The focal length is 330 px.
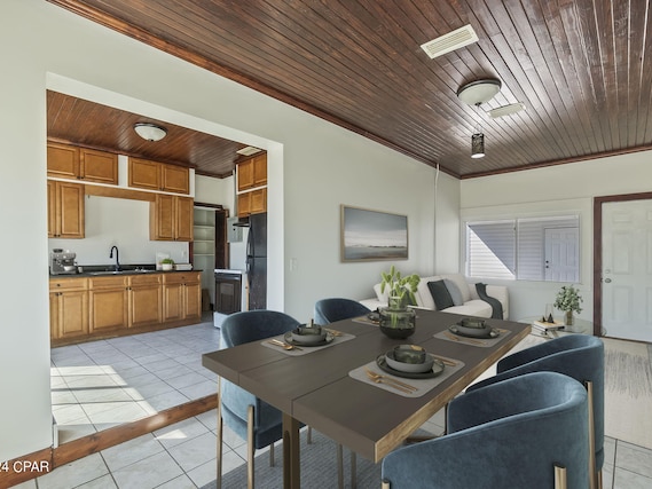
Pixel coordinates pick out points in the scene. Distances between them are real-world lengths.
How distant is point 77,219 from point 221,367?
4497 mm

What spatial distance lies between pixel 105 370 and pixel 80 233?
2256 mm

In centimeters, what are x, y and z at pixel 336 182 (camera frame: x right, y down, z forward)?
(12, -69, 367)

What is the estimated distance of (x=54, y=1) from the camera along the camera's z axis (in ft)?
6.15

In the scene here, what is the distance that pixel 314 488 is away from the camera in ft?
5.77

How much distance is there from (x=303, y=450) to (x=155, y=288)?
372cm

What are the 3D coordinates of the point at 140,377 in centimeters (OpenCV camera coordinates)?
(-172, 124, 312)

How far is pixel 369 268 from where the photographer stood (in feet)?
13.7

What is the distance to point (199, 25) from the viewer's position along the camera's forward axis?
206 cm

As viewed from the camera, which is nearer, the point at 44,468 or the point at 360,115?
the point at 44,468

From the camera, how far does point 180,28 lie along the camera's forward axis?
2.08 m

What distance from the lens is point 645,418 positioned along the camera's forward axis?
2.41 meters

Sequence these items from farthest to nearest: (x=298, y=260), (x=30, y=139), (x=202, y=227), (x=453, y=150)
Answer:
(x=202, y=227), (x=453, y=150), (x=298, y=260), (x=30, y=139)

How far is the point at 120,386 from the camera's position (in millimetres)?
2913

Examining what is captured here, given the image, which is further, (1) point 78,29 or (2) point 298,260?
(2) point 298,260

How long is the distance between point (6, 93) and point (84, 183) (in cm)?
318

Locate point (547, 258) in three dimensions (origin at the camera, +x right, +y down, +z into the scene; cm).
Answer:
(355, 22, 522)

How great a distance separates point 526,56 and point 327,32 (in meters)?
1.47

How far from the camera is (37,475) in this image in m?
1.84

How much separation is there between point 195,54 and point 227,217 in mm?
4165

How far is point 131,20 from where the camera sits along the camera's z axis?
2.04 m

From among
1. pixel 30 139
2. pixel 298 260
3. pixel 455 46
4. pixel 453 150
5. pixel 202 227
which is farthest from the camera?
pixel 202 227

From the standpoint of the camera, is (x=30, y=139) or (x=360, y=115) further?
(x=360, y=115)
